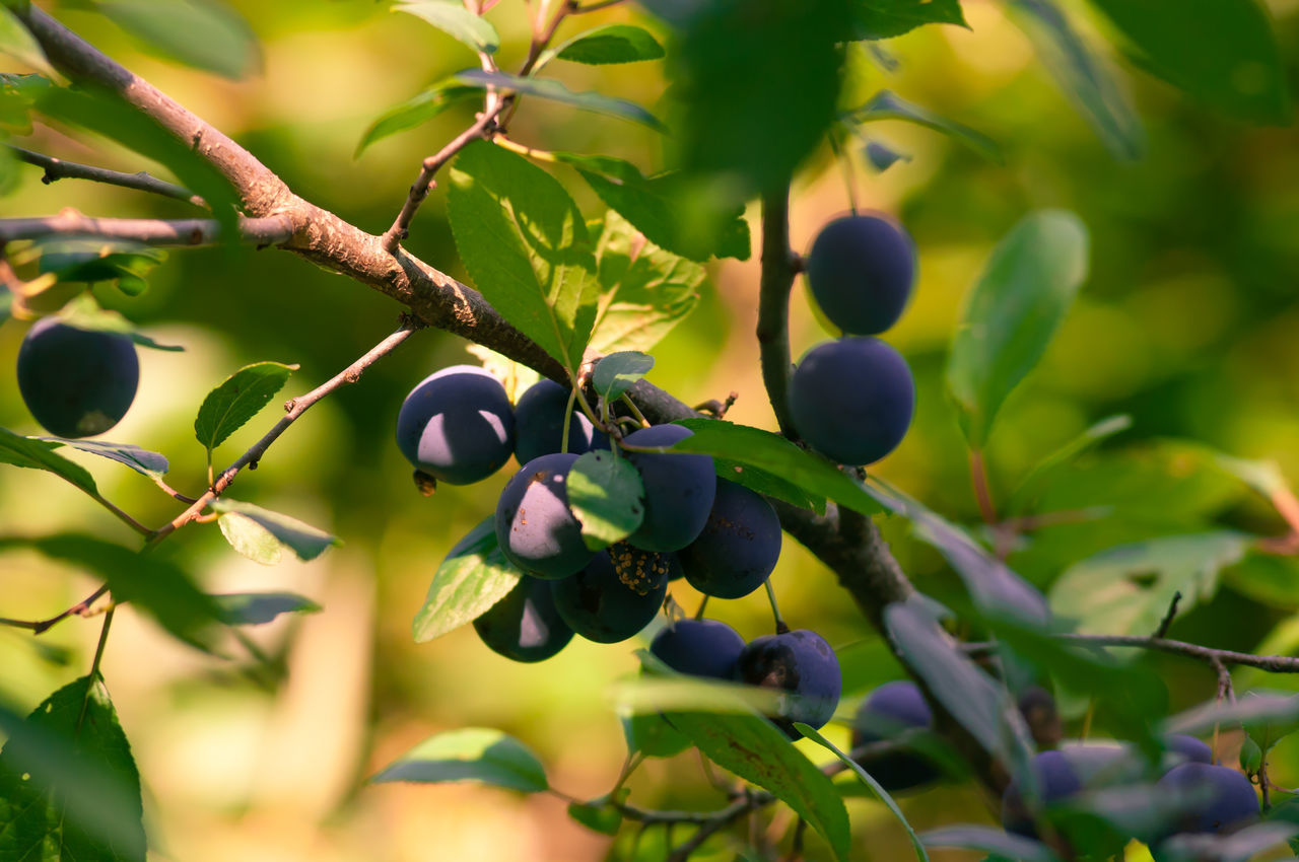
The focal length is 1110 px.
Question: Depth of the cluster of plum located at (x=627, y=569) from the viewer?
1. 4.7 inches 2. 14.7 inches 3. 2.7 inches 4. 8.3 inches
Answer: 4. 8.3 inches

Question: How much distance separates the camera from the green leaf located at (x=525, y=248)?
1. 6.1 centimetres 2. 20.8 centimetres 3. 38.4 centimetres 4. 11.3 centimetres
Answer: 2. 20.8 centimetres

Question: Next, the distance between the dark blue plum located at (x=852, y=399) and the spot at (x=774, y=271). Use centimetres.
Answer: 2.8 centimetres

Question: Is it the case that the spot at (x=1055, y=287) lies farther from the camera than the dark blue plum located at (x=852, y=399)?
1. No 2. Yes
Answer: 2. Yes

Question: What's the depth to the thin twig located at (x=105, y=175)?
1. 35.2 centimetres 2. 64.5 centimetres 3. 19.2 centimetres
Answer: 3. 19.2 centimetres

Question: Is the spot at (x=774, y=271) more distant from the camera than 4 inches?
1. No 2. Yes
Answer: 2. Yes

